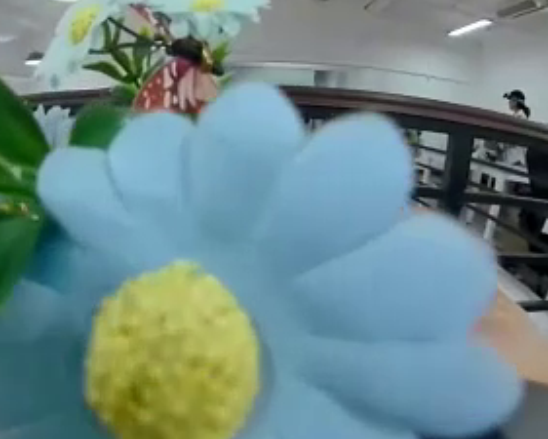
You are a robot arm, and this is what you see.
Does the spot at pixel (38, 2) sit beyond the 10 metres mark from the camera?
Nope
